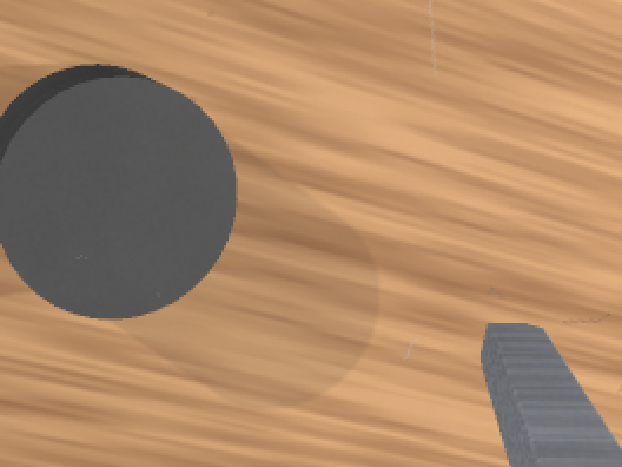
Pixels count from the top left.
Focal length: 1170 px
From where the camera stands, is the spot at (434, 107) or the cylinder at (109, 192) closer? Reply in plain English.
That's the cylinder at (109, 192).

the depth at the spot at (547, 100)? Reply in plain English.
Depth: 228 millimetres.

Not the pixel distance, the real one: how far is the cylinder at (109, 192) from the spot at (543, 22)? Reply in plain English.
Close to 92 millimetres.

